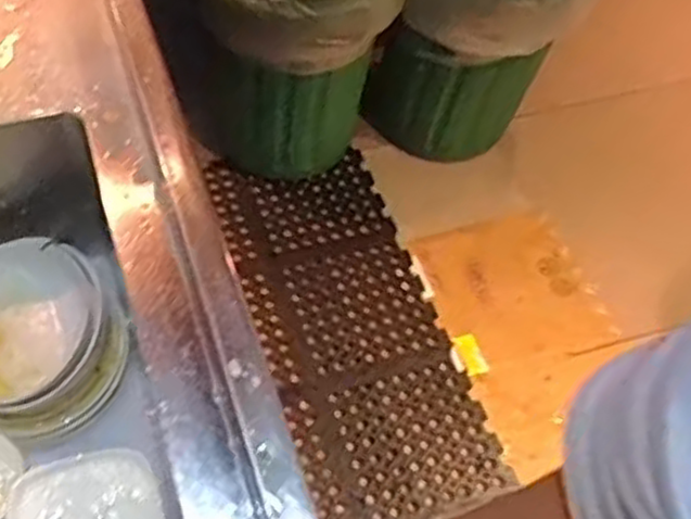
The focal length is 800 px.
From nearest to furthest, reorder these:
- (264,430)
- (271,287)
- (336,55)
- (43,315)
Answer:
(264,430) < (43,315) < (336,55) < (271,287)

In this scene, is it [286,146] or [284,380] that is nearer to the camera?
[284,380]

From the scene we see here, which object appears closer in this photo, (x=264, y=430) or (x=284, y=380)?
(x=264, y=430)

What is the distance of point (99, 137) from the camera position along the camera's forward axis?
34.21 inches

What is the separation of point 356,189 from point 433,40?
0.409m

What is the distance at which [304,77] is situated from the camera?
161.4 cm

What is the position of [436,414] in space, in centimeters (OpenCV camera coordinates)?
(17.0, 29.9, 163.0)

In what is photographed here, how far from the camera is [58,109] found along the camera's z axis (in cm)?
88.1

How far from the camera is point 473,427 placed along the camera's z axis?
1.632 m

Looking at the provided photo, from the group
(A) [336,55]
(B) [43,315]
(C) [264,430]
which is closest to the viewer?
(C) [264,430]

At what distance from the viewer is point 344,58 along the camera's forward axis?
1530mm

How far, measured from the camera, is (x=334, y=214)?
1874 mm

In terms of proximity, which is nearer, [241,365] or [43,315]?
[241,365]

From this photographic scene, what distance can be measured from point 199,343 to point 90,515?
218 millimetres

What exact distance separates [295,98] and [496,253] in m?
0.562

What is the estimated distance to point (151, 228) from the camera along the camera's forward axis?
0.820 meters

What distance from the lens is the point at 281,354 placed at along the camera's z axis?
1.638m

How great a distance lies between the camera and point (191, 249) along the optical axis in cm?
75.4

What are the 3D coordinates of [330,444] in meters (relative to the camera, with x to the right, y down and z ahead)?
(-0.033, 0.354, 1.578)

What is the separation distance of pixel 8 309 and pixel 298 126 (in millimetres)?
933

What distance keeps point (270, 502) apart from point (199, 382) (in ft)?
0.485

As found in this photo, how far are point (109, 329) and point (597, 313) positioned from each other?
1.136 m

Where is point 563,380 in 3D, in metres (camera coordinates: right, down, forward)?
(0.421, 0.237, 1.699)
